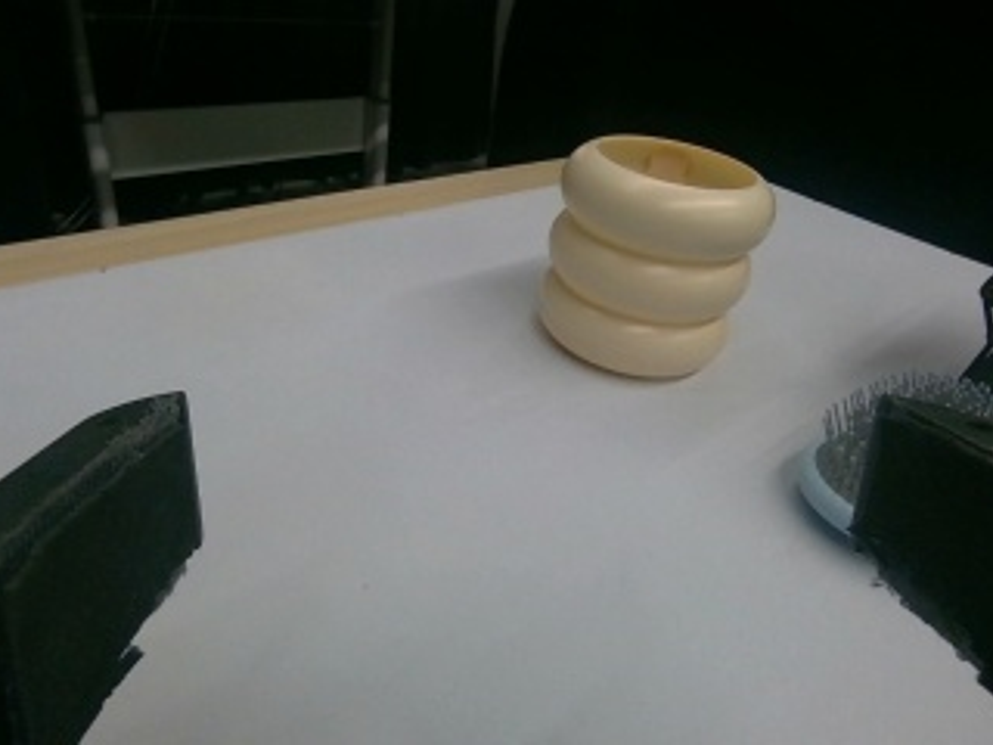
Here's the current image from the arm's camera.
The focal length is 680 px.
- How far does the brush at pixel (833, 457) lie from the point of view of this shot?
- Estimated at 27.7cm.
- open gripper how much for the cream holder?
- Probably around 9.9cm.
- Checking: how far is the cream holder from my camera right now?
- Maybe 29.3cm.
